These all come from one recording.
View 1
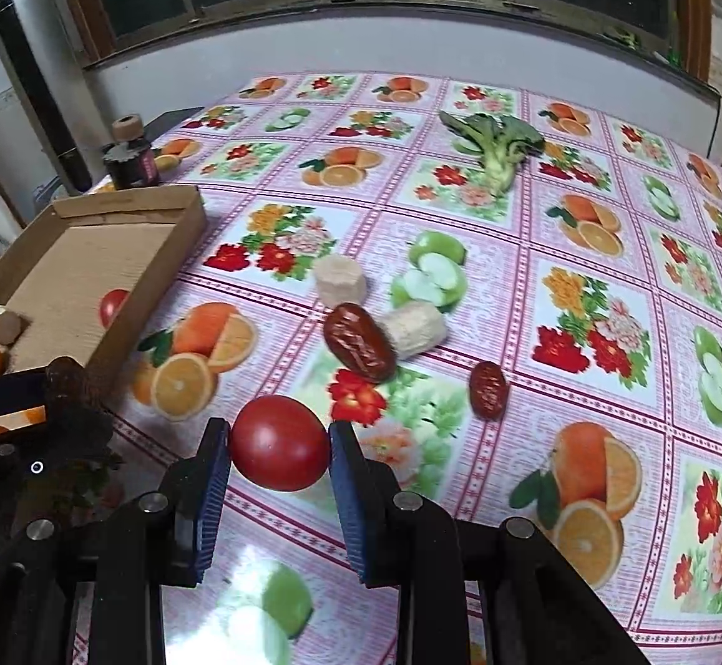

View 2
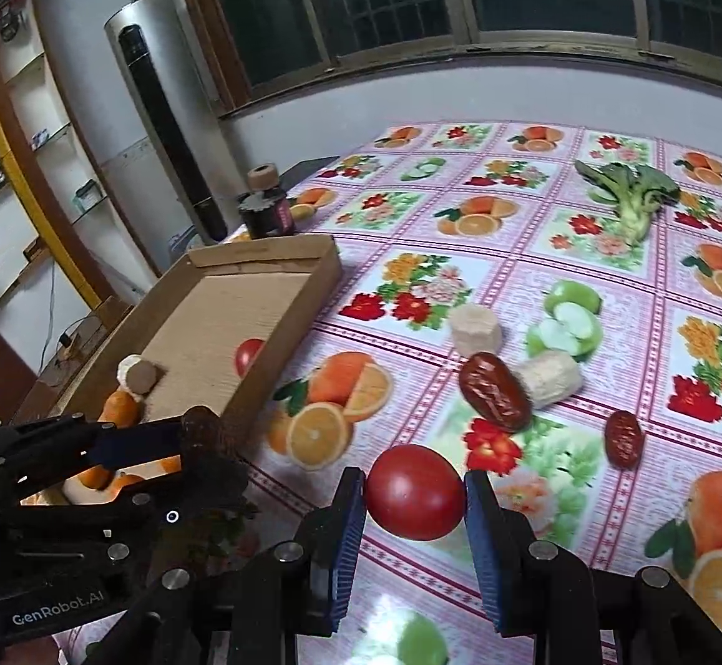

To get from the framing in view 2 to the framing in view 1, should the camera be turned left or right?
right
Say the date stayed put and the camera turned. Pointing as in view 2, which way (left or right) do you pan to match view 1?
right
